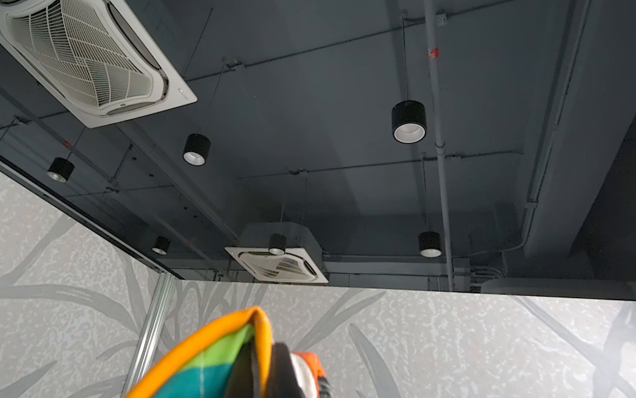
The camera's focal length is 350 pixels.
Of the spot at (559,190) and the spot at (43,47), which sits deeper in the scene? -> The spot at (559,190)
the spot at (385,388) vs the spot at (528,77), which is further away -> The spot at (528,77)
Is the spot at (12,310) farther from the camera than the spot at (409,51), or is it the other way around? -> The spot at (409,51)
